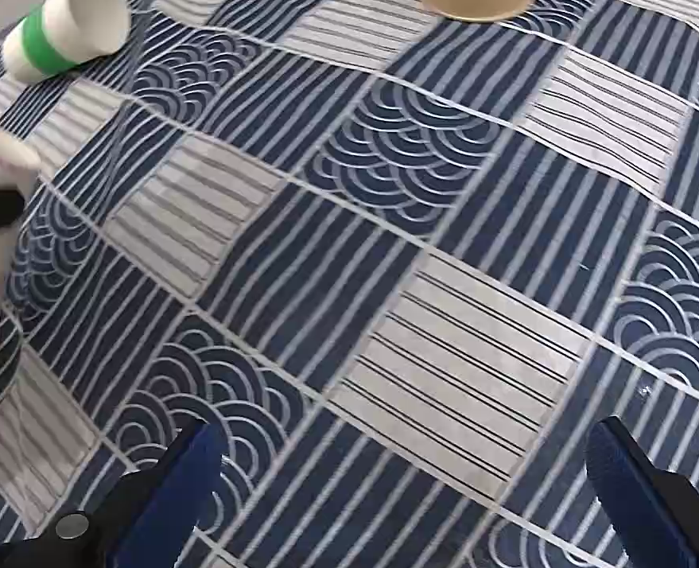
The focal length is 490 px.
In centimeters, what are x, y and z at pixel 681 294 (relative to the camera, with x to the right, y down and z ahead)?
(13.6, 0.4, 16.9)

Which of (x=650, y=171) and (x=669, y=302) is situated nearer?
(x=669, y=302)

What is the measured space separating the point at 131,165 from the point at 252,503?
0.631 ft

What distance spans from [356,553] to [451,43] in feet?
0.82

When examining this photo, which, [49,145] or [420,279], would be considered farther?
[49,145]

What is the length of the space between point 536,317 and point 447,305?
35 mm

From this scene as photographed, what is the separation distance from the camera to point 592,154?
0.657 feet

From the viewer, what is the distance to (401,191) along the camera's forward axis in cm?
21.3

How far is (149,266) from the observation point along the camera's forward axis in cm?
22.5

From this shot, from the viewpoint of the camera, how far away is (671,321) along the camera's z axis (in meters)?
0.17

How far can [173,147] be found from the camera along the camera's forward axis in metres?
0.25

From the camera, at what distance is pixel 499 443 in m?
0.16

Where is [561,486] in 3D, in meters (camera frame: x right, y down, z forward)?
(0.075, 0.073, 0.153)

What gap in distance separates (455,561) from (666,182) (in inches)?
7.37

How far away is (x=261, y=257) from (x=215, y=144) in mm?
77

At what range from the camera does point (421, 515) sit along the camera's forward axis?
160 mm

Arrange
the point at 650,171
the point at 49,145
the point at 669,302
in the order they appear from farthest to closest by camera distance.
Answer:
the point at 49,145
the point at 650,171
the point at 669,302

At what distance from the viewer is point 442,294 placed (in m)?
0.19

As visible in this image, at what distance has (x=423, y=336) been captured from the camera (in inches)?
7.30

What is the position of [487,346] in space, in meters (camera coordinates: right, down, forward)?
(0.052, 0.024, 0.179)

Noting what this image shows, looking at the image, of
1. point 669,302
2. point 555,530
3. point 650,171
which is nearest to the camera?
point 555,530

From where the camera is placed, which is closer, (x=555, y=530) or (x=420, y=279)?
(x=555, y=530)

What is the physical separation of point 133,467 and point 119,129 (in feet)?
0.65
